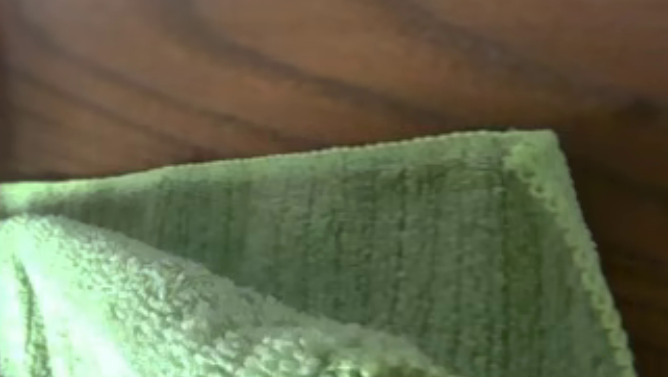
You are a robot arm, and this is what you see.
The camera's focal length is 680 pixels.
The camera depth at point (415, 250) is 13.6 cm.
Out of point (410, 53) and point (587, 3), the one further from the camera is point (410, 53).
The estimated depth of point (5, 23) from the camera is 27.8 cm.
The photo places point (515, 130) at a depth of 13.5 cm.
